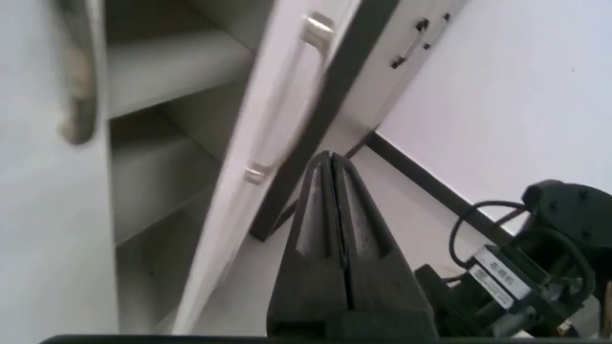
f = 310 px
Q1. Let me know the depth of the point at (146,321). Measure in cm. Leave out the unit.
A1. 56.9

Q2. Depth estimate for the point at (132,281), please. Measure in cm. Leave out the unit.
A2. 60.6

Q3. which is deeper the point at (158,212) or the point at (127,309)
A3. point at (127,309)

Q4. Quick one: depth of the point at (161,319)? Measure in cm. Leave out the unit.
A4. 58.5

Q5. Estimate depth: the point at (126,307). Measure in cm. Leave out the unit.
A5. 57.3

Q6. Length of the straight line joining the point at (127,309) and the point at (132,281)? Measure in cm. Leave out the unit.
A6. 5.3

